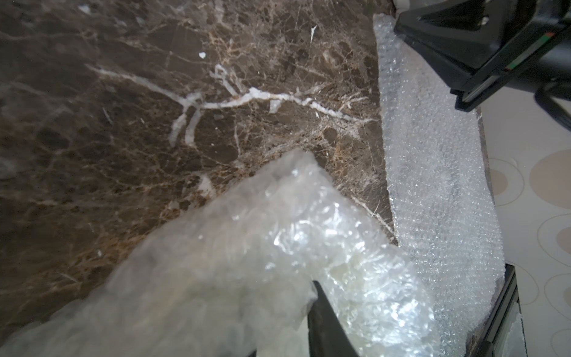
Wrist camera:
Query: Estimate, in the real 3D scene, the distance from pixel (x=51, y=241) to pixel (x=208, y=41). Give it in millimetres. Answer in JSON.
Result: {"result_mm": 128}
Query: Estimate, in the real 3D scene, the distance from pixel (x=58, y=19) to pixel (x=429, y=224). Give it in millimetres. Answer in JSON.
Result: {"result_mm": 358}
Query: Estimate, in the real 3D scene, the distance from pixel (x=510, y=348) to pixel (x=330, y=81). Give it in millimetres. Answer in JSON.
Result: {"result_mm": 614}
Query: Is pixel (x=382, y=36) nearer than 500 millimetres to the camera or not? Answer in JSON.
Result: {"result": true}
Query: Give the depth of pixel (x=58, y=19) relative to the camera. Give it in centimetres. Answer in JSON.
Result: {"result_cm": 9.2}
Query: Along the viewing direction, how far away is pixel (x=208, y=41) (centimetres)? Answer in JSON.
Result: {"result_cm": 12.9}
